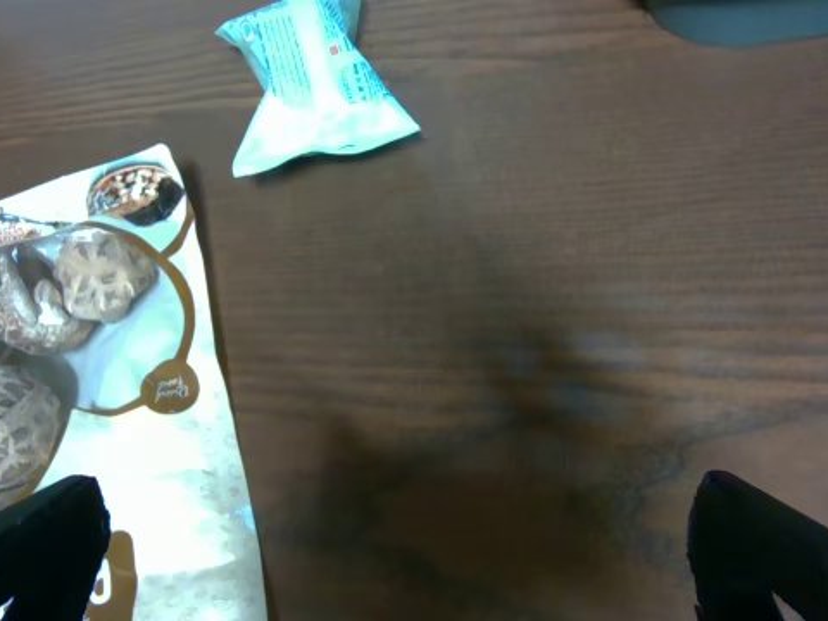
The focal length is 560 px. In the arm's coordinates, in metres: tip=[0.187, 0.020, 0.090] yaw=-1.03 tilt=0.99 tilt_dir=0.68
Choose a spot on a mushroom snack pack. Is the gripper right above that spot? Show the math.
Mushroom snack pack: pixel (4, 344)
Going straight down, the gripper lands at: (430, 567)
Gap right in the image ~ -0.161 m
Gap up in the image ~ 0.079 m
Image right, in the arm's axes = (cos(yaw), sin(yaw)) = (cos(-1.03), sin(-1.03)) = (0.515, -0.857)
Image up, in the arm's axes = (-sin(yaw), cos(yaw)) = (0.857, 0.515)
Move = gap right * image right + gap up * image up = -0.161 * (0.515, -0.857) + 0.079 * (0.857, 0.515) = (-0.015, 0.179) m
New position = tip + move = (0.187, 0.020) + (-0.015, 0.179) = (0.172, 0.199) m
Distance to move = sqrt((-0.015)**2 + 0.179**2) = 0.180 m
Lined up (within 0.02 m)? 0.180 >= 0.02, so no
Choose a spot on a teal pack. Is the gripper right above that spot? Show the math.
Teal pack: pixel (314, 78)
Going straight down, the gripper lands at: (430, 567)
Gap right in the image ~ -0.039 m
Gap up in the image ~ 0.203 m
Image right, in the arm's axes = (cos(yaw), sin(yaw)) = (cos(-1.03), sin(-1.03)) = (0.515, -0.857)
Image up, in the arm's axes = (-sin(yaw), cos(yaw)) = (0.857, 0.515)
Move = gap right * image right + gap up * image up = -0.039 * (0.515, -0.857) + 0.203 * (0.857, 0.515) = (0.154, 0.138) m
New position = tip + move = (0.187, 0.020) + (0.154, 0.138) = (0.341, 0.158) m
Distance to move = sqrt(0.154**2 + 0.138**2) = 0.207 m
Lined up (within 0.02 m)? 0.207 >= 0.02, so no
